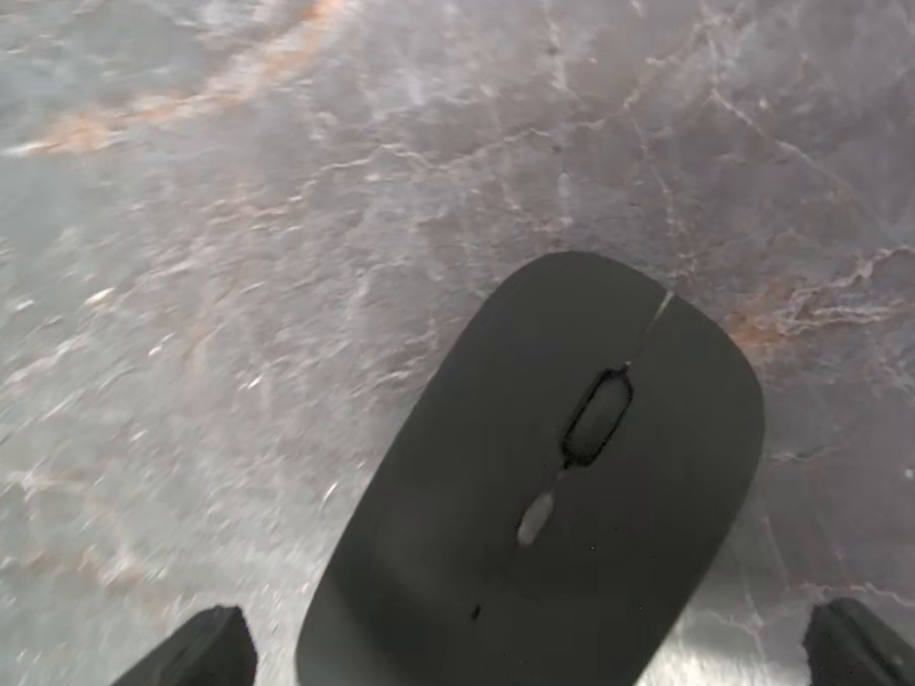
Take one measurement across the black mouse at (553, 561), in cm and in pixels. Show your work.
Physical size ≈ 5.6 cm
Edge pixels: (387, 454), (665, 634)
Size in the image = √((665 − 387)² + (634 − 454)²) = 331 px
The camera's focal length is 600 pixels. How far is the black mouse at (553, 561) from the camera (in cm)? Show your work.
Depth = focal length × physical size ÷ size in the image = 600 × 5.6 ÷ 331 = 10.2 cm
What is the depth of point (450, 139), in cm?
12.8
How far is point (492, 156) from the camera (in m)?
0.13
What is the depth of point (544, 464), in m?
0.10
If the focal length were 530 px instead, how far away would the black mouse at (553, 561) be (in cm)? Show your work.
Depth = focal length × physical size ÷ size in the image = 530 × 5.6 ÷ 331 = 9.0 cm
